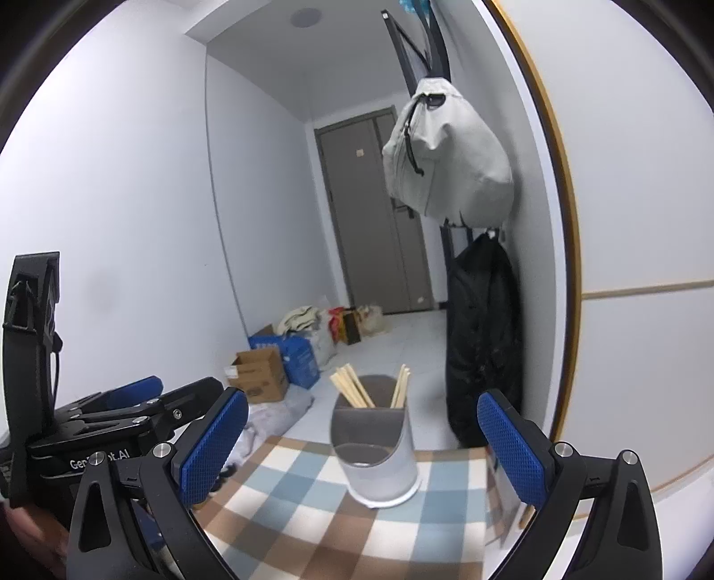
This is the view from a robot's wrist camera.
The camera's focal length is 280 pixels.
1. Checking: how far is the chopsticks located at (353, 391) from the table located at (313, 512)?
21.0 cm.
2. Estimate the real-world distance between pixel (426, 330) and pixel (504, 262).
166.3 cm.
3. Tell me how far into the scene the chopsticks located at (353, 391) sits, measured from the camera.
38.6 cm.
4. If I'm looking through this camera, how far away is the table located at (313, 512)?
33.1 cm.
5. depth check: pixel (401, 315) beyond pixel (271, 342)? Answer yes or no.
Yes.
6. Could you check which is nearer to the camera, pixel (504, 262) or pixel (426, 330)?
Pixel (504, 262).
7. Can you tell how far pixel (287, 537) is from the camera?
28.4 cm.
